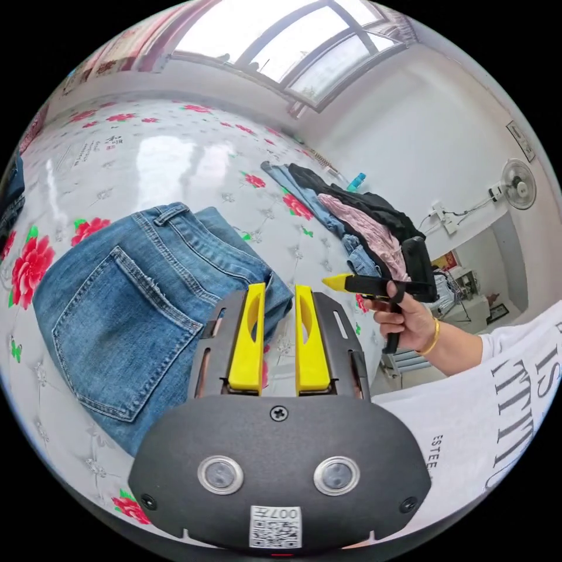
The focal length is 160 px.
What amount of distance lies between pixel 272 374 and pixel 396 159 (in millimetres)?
1901

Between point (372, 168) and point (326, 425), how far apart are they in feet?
6.164

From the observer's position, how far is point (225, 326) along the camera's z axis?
8.3cm

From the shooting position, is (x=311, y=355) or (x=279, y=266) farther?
(x=279, y=266)

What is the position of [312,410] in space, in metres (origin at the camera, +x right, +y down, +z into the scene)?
(0.010, 0.043, 0.046)

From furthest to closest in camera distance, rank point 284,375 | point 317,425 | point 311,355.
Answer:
1. point 284,375
2. point 311,355
3. point 317,425

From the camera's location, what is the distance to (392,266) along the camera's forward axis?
0.647m

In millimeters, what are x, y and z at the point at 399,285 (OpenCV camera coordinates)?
(141, 0, 172)

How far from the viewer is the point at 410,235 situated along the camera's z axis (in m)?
0.660

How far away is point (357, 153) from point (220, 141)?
1.441m

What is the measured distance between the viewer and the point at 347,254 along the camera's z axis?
610mm

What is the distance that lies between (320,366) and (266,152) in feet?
3.126

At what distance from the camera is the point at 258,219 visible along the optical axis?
39.9cm

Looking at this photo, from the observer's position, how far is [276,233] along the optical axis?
41.2 cm

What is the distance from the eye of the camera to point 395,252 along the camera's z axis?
0.662m

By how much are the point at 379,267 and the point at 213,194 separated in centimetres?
64.5

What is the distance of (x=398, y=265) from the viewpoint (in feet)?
2.155

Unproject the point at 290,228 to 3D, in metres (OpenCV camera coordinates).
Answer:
(0.018, -0.163, 0.459)

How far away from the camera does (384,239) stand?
674mm

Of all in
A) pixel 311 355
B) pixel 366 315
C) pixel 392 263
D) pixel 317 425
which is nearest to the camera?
pixel 317 425

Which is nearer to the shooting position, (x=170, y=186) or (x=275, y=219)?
(x=170, y=186)

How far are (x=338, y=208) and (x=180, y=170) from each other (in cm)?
61.4

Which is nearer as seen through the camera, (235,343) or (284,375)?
(235,343)
